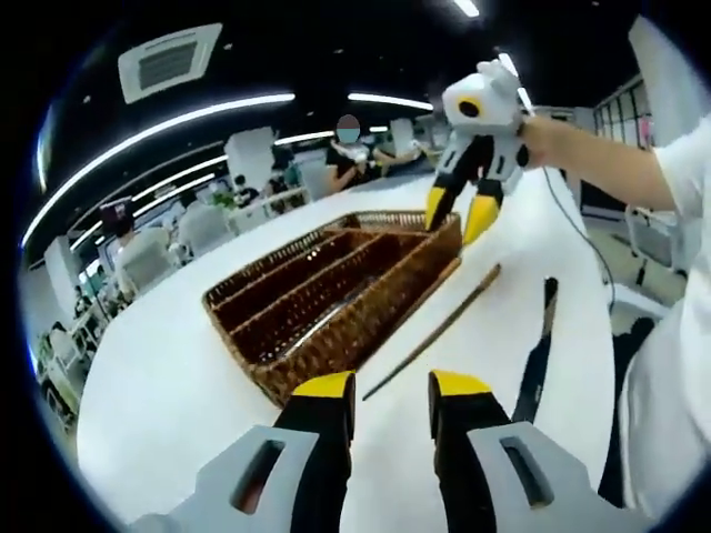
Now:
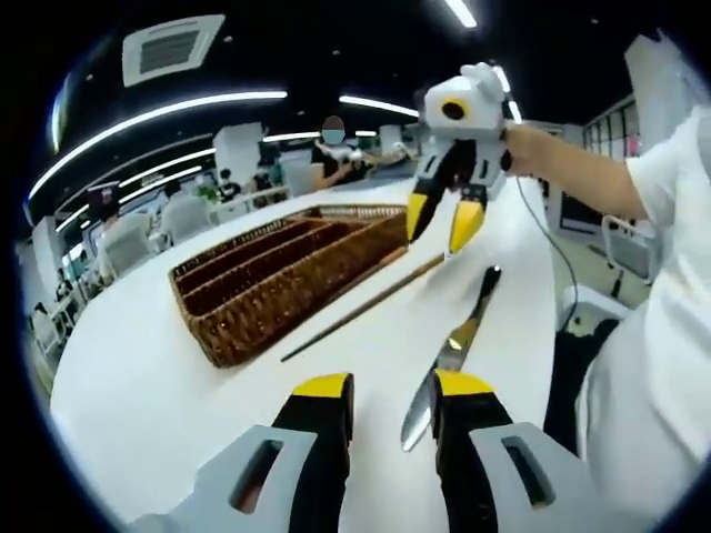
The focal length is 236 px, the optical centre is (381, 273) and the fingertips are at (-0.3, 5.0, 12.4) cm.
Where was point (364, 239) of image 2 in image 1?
[423, 254]
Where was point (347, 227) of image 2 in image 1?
[397, 239]
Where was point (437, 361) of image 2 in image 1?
[522, 384]
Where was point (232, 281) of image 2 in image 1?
[282, 309]
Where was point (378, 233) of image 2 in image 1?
[435, 246]
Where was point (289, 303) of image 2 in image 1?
[358, 334]
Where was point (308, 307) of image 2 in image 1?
[376, 334]
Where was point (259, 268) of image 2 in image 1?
[311, 292]
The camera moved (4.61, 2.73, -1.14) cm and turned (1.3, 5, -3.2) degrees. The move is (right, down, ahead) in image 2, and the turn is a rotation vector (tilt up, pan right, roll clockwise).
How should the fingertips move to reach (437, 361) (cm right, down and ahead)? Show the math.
Match in image 1: (522, 384)
Lens distortion: too large to triangulate
Depth by eye ≈ 15.3 cm
Right of the camera ≈ 3.9 cm
Down from the camera ≈ 6.1 cm
From the fingertips = (right, down, depth) - fingertips = (3.9, 6.1, 15.3) - (-0.3, 5.0, 12.4) = (4.2, 1.1, 2.9) cm
Is that point where the fingertips would close? no
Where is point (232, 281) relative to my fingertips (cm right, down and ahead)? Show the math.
Match in image 1: (282, 309)
Lens distortion: large, but it has little effect on this depth
Without the rotation = (282, 309) rotated by (-1.3, -5, 3.2) degrees = (254, 310)
Parallax in y = 310 - 281 = 29 px
Pixels from centre = 310 - 273 = 37 px
Depth = (focal length × move down - pixels from centre × move ahead) / parallax = (236 × 2.73 - 37 × (-1.14)) / 29 = (644.28 - (-42.18)) / 29 = 686.46 / 29 = 23.7 cm
Right of the camera ≈ -17.5 cm
Down from the camera ≈ 0.9 cm
From the fingertips = (right, down, depth) - fingertips = (-17.5, 0.9, 23.7) - (-0.3, 5.0, 12.4) = (-17.2, -4.1, 11.3) cm
Is that point where the fingertips would close? no
